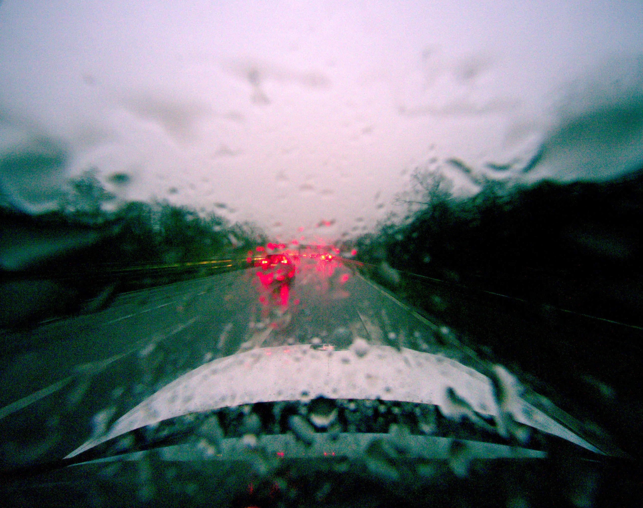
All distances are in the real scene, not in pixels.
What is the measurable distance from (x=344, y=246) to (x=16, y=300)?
58264mm

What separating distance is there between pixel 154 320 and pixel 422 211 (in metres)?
18.9

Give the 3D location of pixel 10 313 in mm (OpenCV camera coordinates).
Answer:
(-9016, 1719, 6864)

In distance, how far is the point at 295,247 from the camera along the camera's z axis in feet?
211

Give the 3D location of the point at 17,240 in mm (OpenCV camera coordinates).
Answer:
(-31311, -1192, 24445)

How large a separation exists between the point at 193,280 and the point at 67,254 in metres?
27.3

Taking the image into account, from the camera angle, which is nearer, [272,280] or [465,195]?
[272,280]

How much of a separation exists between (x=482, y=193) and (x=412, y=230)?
16.5 feet

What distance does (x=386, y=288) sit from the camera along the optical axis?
9.95m

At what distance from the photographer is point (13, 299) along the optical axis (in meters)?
7.42

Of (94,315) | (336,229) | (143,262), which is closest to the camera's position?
(94,315)

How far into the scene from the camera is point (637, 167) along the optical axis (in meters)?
10.7

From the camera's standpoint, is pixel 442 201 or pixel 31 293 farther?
pixel 442 201

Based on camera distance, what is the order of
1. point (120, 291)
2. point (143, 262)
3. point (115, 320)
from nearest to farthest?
1. point (115, 320)
2. point (120, 291)
3. point (143, 262)

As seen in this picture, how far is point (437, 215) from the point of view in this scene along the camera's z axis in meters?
19.4

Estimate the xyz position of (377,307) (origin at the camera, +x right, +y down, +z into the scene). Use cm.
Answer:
(144, 151, 667)

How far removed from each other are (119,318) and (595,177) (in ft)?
50.5

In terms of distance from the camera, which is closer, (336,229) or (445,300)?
(445,300)

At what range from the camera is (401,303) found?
7.17 meters

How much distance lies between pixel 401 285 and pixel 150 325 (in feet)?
29.2

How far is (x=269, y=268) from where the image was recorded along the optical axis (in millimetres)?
14572

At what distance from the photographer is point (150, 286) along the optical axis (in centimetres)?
1229

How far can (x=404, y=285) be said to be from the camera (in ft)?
35.0
